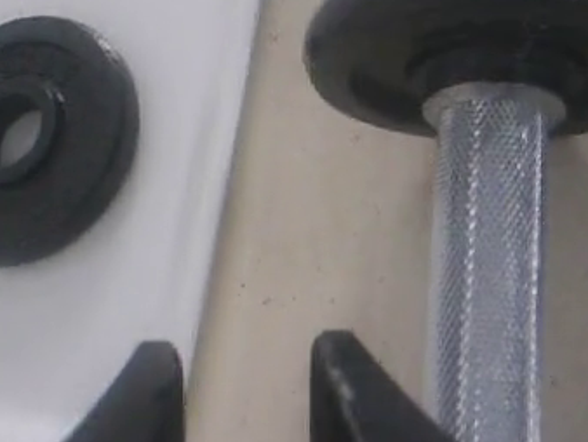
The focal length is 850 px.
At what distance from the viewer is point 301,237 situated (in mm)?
257

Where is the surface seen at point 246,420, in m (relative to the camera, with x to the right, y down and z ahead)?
(-0.014, 0.057, 0.243)

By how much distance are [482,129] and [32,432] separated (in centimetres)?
16.3

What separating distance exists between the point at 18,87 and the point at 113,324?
8.9cm

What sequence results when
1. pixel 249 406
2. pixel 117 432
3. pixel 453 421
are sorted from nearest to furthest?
pixel 117 432, pixel 453 421, pixel 249 406

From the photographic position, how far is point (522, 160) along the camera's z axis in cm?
18.6

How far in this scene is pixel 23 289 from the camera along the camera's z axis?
0.913 ft

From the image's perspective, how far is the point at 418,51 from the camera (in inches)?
7.44

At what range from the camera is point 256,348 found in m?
0.249

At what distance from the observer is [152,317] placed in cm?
26.1

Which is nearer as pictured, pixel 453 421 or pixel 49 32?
pixel 453 421

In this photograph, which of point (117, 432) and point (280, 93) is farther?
point (280, 93)

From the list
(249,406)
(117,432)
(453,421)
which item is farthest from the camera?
(249,406)

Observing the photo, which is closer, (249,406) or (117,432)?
(117,432)

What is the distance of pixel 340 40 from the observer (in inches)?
7.67

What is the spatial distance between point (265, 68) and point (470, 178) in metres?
0.112

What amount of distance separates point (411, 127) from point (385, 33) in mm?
39

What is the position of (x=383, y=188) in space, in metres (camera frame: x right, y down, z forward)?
(0.026, -0.009, 0.254)

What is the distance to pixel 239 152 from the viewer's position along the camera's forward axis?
0.273 meters

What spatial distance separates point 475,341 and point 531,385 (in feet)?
0.044

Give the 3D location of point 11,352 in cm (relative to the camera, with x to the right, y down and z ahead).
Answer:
(-9.1, 4.2, 27.2)

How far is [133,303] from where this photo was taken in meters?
0.265

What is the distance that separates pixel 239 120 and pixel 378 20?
0.322 feet
